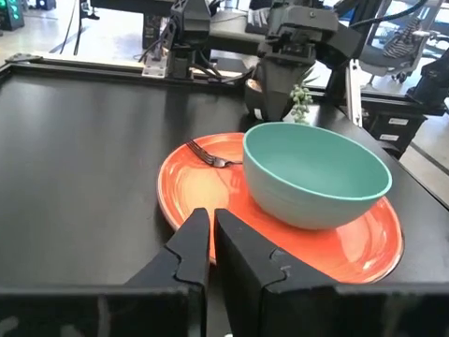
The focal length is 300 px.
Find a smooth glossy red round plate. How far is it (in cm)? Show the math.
Position in the image: (354, 252)
Opposite edges: (158, 193), (399, 256)
Size in the image = √((399 - 158)² + (256 - 193)²) = 249 px
Real size ≈ 23.7 cm
Depth = focal length · real size / size in the image = 300 · 23.7 / 249 = 28.6 cm
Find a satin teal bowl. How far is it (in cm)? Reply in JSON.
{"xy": [318, 178], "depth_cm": 36.8}
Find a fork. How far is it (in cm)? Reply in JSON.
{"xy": [216, 162], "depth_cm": 40.0}
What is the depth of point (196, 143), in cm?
41.4
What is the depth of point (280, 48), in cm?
36.3
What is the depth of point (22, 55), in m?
0.68
